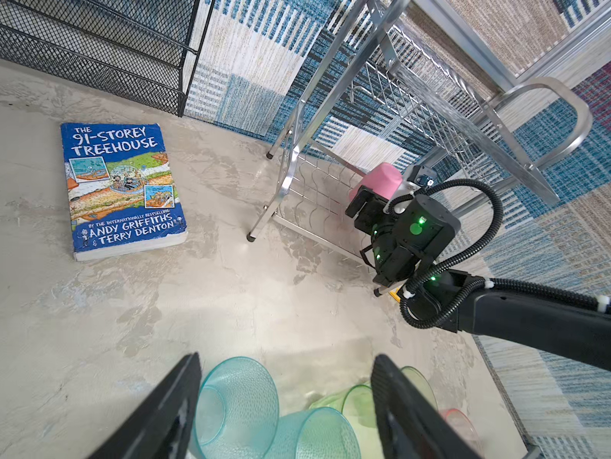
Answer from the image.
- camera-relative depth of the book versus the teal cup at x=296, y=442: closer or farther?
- farther
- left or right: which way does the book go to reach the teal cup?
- right
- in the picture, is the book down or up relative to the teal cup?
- up
